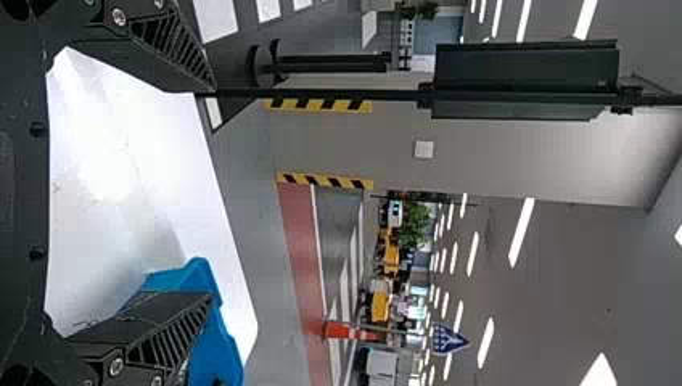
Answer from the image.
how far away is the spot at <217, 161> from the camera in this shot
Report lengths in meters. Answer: Estimated at 2.028 m.
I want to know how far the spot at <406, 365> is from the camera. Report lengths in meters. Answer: I'd say 7.525 m.
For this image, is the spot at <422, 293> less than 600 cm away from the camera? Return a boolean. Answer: false
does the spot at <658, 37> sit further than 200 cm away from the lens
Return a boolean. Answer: true
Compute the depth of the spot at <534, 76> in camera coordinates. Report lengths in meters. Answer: Estimated at 1.435 m.
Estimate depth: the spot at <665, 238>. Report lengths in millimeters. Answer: 2180 mm.
